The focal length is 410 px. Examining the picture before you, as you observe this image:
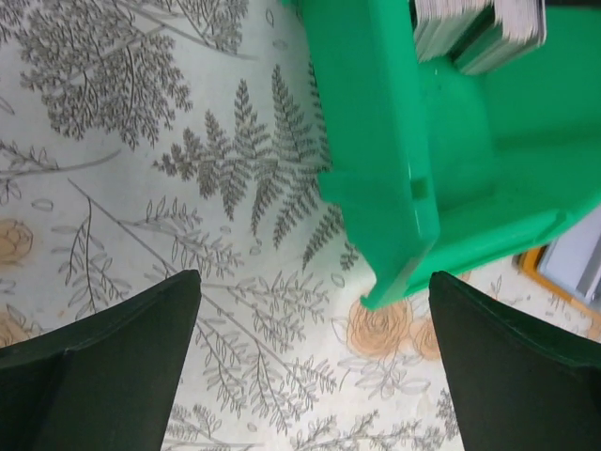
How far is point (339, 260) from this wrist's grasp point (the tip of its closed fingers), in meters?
0.058

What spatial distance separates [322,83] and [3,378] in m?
0.158

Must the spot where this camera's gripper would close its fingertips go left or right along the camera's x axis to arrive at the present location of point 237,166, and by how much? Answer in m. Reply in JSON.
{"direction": "left", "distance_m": 0.034}

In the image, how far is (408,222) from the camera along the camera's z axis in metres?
0.134

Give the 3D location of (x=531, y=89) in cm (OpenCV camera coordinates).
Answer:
(11.7, -6.9, 19.8)

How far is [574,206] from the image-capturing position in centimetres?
18.8

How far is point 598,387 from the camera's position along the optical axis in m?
0.057

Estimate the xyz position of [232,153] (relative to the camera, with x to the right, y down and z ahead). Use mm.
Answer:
(-30, -32, 182)

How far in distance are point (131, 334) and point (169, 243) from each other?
0.084m

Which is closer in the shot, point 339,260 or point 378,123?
point 378,123

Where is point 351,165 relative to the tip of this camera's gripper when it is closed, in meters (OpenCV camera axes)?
(0.016, -0.045, 0.020)

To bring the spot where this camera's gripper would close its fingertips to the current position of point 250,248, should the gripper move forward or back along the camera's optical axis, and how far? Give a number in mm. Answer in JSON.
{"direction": "forward", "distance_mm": 40}

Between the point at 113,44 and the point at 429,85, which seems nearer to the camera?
the point at 113,44

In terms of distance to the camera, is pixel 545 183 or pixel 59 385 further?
pixel 545 183

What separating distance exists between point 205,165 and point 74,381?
0.117 m

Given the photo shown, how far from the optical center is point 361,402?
21.8 centimetres

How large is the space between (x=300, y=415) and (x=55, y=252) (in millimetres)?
137

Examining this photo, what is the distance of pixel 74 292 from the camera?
16.7 centimetres

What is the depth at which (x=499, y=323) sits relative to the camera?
92 millimetres

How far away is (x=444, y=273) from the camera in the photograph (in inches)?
5.45

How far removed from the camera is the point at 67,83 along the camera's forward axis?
15.9 cm

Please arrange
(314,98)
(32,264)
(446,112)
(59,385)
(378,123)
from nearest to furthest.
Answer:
(59,385) < (378,123) < (32,264) < (314,98) < (446,112)

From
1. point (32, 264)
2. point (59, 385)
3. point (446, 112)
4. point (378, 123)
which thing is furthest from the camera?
point (446, 112)

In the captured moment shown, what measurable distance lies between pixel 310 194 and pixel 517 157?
0.380ft

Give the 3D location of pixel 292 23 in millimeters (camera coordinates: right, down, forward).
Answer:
(-3, -92, 185)

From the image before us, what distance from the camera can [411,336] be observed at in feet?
0.737

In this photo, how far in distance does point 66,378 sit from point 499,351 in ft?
0.294
